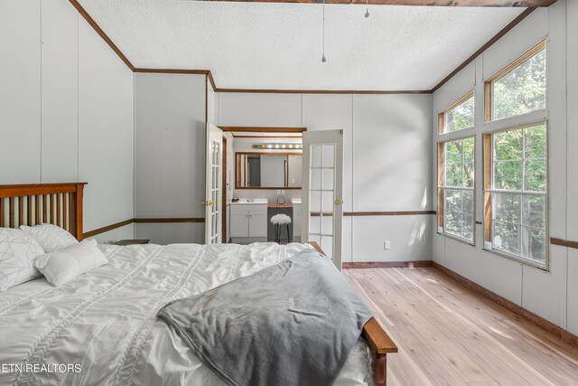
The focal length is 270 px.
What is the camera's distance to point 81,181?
2.48 meters

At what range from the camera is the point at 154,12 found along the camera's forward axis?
243cm

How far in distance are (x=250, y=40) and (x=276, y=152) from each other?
11.3 feet

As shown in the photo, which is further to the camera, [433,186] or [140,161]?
[433,186]

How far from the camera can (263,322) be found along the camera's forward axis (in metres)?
1.09

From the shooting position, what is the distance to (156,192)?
11.7ft

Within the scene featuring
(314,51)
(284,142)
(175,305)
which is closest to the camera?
(175,305)

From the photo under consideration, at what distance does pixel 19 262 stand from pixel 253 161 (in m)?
4.97

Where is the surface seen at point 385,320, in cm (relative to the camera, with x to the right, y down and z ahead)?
(90, 119, 254)

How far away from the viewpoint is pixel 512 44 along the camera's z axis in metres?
2.69

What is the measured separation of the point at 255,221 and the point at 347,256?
2214mm

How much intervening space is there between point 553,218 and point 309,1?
2.68m

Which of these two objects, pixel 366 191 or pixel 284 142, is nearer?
pixel 366 191

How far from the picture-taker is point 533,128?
256 cm

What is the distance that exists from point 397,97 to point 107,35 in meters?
3.79

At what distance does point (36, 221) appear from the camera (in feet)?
6.43

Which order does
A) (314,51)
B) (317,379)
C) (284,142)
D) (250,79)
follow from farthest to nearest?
(284,142), (250,79), (314,51), (317,379)

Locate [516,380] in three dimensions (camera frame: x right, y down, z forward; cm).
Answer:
(149, 122, 178)

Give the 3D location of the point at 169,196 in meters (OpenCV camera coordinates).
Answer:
(-1.58, 0.05, 3.60)

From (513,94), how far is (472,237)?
1643 mm

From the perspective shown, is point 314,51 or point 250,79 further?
point 250,79

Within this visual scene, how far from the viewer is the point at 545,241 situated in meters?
2.39

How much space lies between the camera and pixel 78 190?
7.62ft
